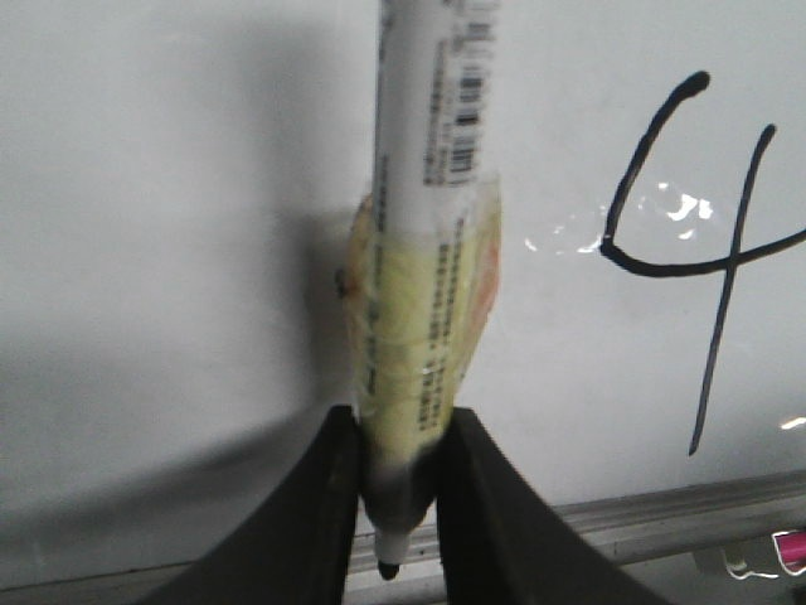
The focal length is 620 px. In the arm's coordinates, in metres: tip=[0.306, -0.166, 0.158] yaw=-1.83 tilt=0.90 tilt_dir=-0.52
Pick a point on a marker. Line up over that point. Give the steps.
Marker: pixel (428, 251)
Spot straight below the gripper: (401, 454)
Error right in the picture ≈ -0.011 m, ignoring height (the point only appears right of the landing spot because of the viewpoint)
Error up in the picture ≈ 0.020 m
Picture right, in the arm's axes = (cos(yaw), sin(yaw)) = (cos(-1.83), sin(-1.83)) = (-0.256, -0.967)
Picture up, in the arm's axes = (-sin(yaw), cos(yaw)) = (0.967, -0.256)
Move = error right × picture right + error up × picture up = -0.011 × (-0.256, -0.967) + 0.020 × (0.967, -0.256) = (0.022, 0.006) m
Target = tip + move = (0.306, -0.166) + (0.022, 0.006) = (0.328, -0.160) m
Length of the move = √(0.022² + 0.006²) = 0.023 m
Lined up to begin with (within 0.02 m)? 0.023 ≥ 0.02, so no
